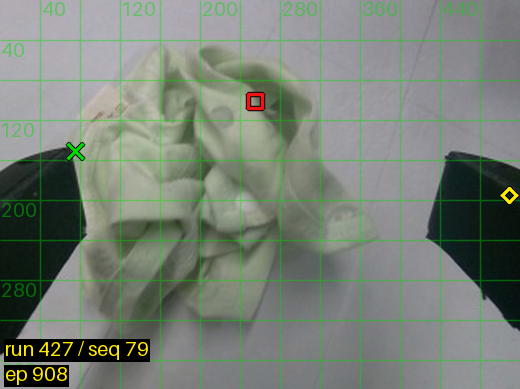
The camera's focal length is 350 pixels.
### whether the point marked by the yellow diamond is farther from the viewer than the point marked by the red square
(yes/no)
no

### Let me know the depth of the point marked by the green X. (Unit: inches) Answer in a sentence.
Relative to the camera, the point marked by the green X sits at a depth of 5.1 inches.

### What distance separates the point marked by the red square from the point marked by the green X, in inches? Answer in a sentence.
distance from the point marked by the red square to the point marked by the green X is roughly 2.9 inches

